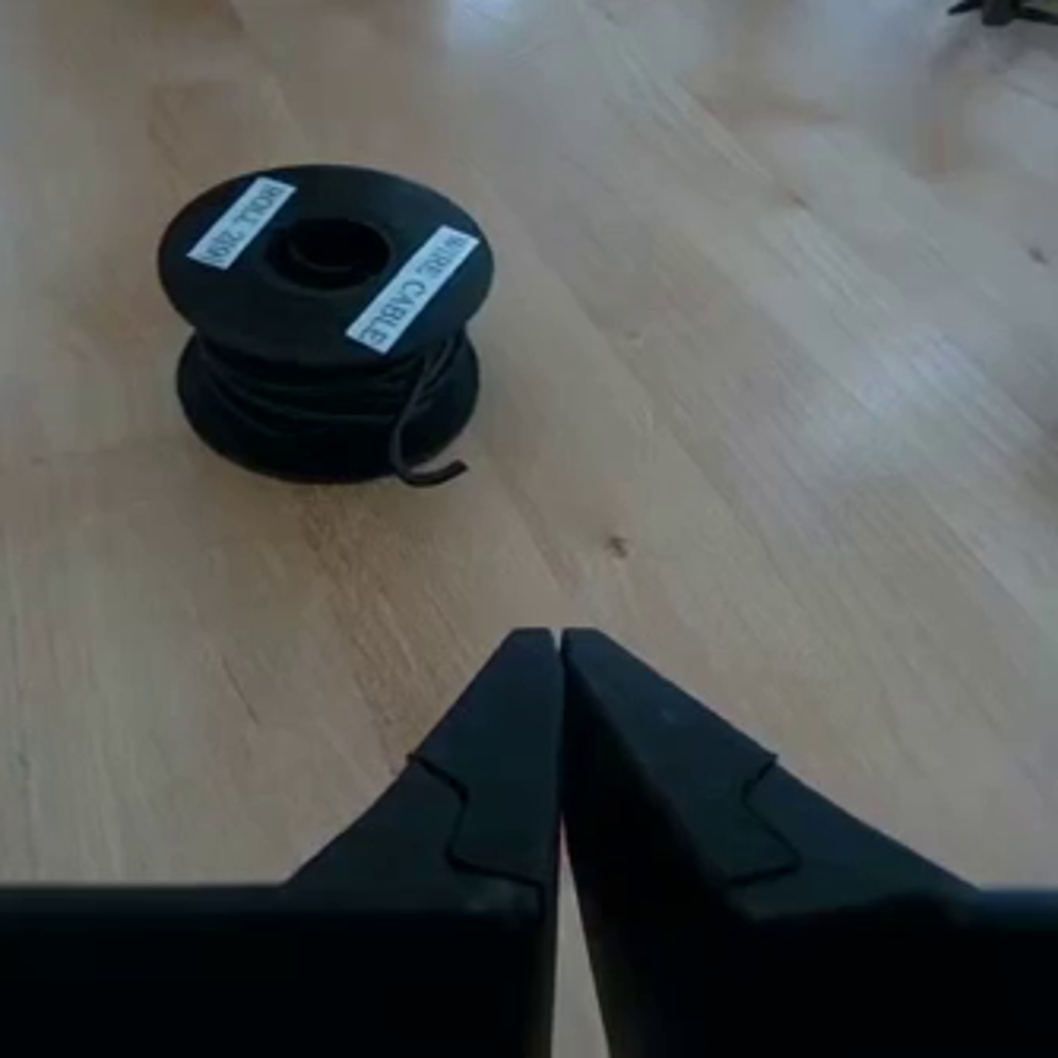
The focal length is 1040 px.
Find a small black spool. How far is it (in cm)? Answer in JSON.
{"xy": [305, 245], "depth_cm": 21.6}
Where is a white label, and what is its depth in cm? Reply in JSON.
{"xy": [254, 207], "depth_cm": 21.8}
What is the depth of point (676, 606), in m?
0.20
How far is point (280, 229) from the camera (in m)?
0.21
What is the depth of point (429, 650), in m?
0.19
